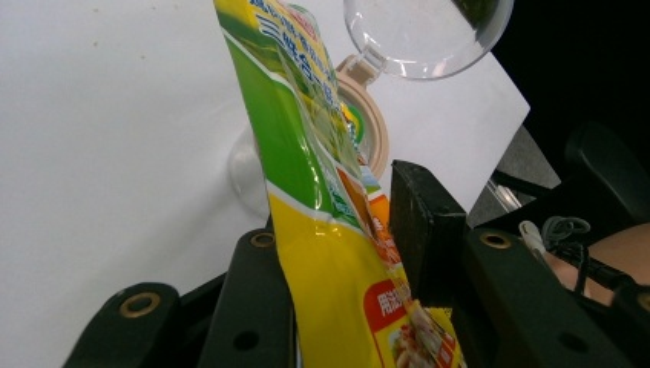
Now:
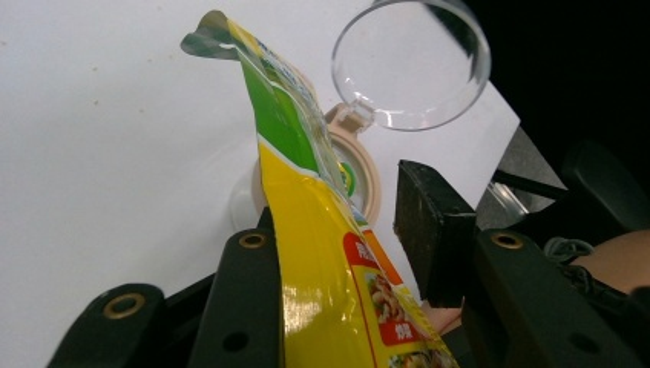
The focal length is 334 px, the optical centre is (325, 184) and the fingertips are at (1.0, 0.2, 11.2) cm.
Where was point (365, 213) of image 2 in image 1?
[372, 164]
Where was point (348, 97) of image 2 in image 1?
[359, 40]
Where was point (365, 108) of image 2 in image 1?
[376, 54]
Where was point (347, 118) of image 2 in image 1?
[356, 67]
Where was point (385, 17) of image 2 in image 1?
out of view
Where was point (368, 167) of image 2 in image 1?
[377, 121]
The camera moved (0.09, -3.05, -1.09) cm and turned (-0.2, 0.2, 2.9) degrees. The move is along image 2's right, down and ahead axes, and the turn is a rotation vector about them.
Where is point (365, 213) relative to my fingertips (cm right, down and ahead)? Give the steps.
Same point in image 1: (372, 164)
Lens distortion: small
With the camera's turn undone = (372, 164) rotated by (0.2, -0.2, -2.9) degrees = (370, 161)
Parallax in y = 161 - 213 = -52 px
Pixels from centre = 161 - 184 = -23 px
Depth = (focal length * move down - pixels from centre * move ahead) / parallax = (334 * (-3.05) - (-23) * (-1.09)) / (-52) = (-1018.7 - 25.07) / (-52) = -1043.77 / (-52) = 20.1 cm
Right of the camera = (x - centre x) * depth / focal length = (365 - 325) * 20.1 / 334 = 2.4 cm
Down from the camera = (y - centre y) * depth / focal length = (213 - 184) * 20.1 / 334 = 1.7 cm
From the fingertips = (right, down, depth) - fingertips = (2.4, 1.7, 20.1) - (1.0, 0.2, 11.2) = (1.4, 1.5, 8.9) cm
Would closing now pinch that exact spot? no
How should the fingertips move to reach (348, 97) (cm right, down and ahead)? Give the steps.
Same point in image 1: (359, 40)
Lens distortion: small
With the camera's turn undone = (359, 40) rotated by (0.2, -0.2, -2.9) degrees = (351, 37)
Parallax in y = 37 - 97 = -60 px
Pixels from centre = 37 - 184 = -147 px
Depth = (focal length * move down - pixels from centre * move ahead) / parallax = (334 * (-3.05) - (-147) * (-1.09)) / (-60) = (-1018.7 - 160.23) / (-60) = -1178.93 / (-60) = 19.6 cm
Right of the camera = (x - centre x) * depth / focal length = (348 - 325) * 19.6 / 334 = 1.3 cm
Down from the camera = (y - centre y) * depth / focal length = (97 - 184) * 19.6 / 334 = -5.1 cm
From the fingertips = (right, down, depth) - fingertips = (1.3, -5.1, 19.6) - (1.0, 0.2, 11.2) = (0.3, -5.3, 8.4) cm
Would closing now pinch that exact spot? no
